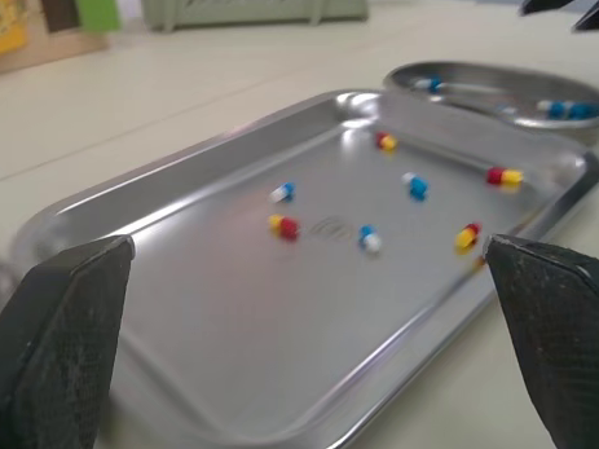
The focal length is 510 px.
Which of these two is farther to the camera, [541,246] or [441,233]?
[441,233]

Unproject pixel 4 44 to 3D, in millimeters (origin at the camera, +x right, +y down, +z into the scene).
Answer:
(-341, -208, 560)

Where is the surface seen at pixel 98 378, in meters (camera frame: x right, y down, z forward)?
(-0.032, 0.024, 0.080)

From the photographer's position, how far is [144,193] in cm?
30.8

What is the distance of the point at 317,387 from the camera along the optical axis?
20.0cm

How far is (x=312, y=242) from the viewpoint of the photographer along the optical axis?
0.285m

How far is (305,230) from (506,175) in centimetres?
13.8

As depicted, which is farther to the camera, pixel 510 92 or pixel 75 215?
pixel 510 92

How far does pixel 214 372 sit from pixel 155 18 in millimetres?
620

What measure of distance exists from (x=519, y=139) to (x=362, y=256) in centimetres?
15.0

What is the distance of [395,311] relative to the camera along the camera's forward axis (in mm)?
236

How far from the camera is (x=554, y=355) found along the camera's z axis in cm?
8.2

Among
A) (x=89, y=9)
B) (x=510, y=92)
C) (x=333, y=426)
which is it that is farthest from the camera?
(x=89, y=9)

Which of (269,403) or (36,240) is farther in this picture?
(36,240)

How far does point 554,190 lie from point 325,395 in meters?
0.207

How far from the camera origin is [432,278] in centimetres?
25.5

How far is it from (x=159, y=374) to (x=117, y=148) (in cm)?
23.0

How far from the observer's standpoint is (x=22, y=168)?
36.5 centimetres

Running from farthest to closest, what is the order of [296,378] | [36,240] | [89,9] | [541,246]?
[89,9] > [36,240] > [296,378] > [541,246]

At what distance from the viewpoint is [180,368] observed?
212 millimetres

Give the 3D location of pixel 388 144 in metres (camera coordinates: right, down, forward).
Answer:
(0.066, -0.059, 0.378)

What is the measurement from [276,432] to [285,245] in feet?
0.386

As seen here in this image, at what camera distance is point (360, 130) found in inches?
15.93
